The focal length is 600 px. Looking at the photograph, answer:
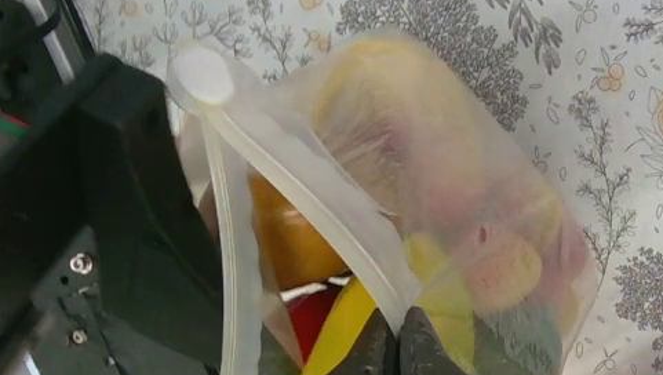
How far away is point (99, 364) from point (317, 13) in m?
0.286

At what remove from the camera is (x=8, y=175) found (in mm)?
131

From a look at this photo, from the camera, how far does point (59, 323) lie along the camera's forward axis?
44.0cm

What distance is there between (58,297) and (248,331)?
30.7cm

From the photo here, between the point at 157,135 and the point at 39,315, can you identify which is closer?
the point at 157,135

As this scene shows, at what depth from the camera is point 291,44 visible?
39.9cm

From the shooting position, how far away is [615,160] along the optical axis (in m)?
0.348

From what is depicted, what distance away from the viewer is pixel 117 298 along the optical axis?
202mm

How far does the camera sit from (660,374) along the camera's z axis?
13.44 inches

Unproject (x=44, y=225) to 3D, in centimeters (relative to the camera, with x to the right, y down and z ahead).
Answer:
(-6.9, 1.0, 15.3)

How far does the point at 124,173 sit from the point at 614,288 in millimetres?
305

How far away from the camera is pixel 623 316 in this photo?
347mm

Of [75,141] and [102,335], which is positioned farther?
[102,335]

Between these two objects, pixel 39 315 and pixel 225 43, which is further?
pixel 225 43

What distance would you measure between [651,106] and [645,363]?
158mm

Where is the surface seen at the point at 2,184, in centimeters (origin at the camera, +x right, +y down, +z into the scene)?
(-6.6, 0.0, 12.9)

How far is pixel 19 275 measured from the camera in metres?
0.150

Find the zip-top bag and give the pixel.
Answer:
(502, 178)
